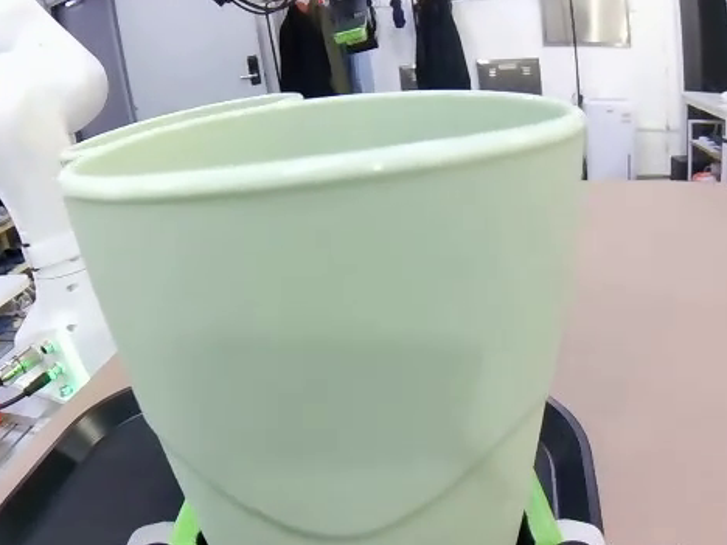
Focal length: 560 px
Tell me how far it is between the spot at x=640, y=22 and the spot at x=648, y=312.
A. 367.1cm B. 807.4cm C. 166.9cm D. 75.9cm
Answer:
A.
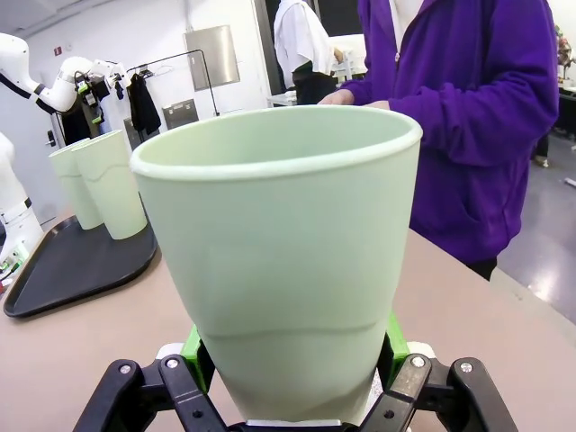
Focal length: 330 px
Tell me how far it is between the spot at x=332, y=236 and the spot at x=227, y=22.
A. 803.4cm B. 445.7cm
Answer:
B.
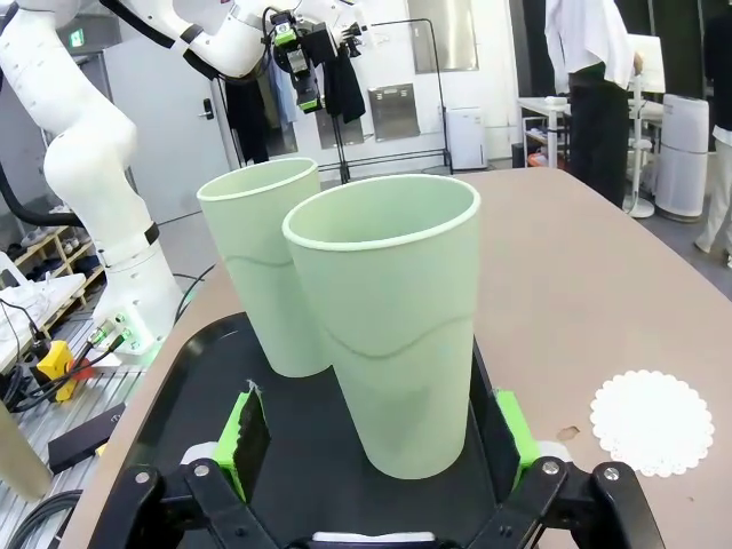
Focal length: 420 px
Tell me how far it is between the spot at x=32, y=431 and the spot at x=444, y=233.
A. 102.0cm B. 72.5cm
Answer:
B.
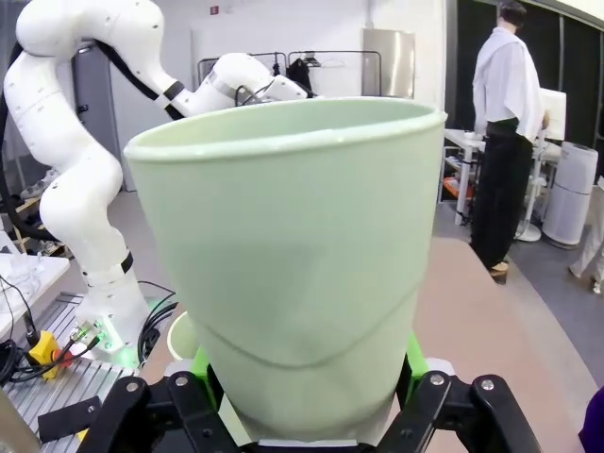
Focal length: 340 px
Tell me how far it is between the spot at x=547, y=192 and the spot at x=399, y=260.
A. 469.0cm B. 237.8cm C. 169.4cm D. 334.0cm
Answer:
D.
